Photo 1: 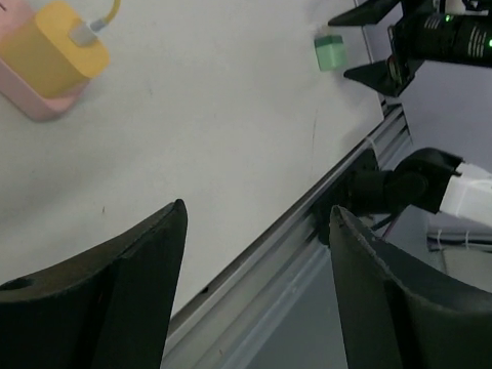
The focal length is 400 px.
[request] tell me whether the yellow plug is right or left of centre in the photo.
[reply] Left
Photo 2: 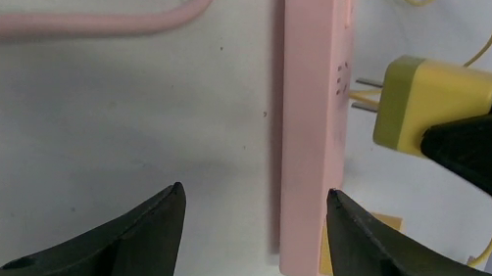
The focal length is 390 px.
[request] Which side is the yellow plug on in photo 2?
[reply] Right
